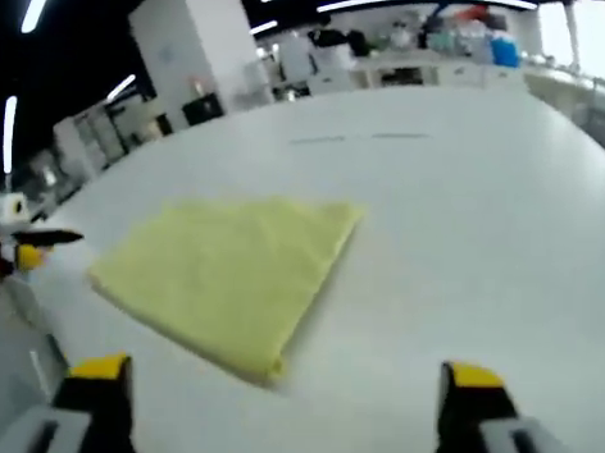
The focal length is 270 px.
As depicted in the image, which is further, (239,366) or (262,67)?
(262,67)

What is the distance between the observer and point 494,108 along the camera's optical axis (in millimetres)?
527

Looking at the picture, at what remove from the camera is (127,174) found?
3.145 feet

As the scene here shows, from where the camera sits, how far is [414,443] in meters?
0.10

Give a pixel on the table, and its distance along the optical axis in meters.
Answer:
[474, 239], 0.218 meters

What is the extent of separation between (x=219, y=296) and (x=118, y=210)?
54.1 cm

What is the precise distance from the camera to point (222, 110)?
2.65m

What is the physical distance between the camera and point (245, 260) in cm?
27.5

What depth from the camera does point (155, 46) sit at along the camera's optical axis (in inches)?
91.03

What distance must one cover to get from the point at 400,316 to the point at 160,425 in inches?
7.78

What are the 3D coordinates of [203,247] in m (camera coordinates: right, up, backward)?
(-0.123, -0.026, -0.317)

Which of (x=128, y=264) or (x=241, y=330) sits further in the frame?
(x=128, y=264)

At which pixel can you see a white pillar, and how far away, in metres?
(192, 41), 2.215 metres

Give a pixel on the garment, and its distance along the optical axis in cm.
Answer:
(231, 271), 26.7 cm

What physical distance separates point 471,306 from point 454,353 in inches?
1.66

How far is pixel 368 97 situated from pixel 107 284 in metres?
0.90

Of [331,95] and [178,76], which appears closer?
[331,95]

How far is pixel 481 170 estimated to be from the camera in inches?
12.08

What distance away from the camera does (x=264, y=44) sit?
4954 millimetres

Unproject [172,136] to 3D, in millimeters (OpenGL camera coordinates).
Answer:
(-776, 558, -1426)

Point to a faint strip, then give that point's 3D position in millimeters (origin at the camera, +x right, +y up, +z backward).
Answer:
(359, 138), at (114, 173, -502)
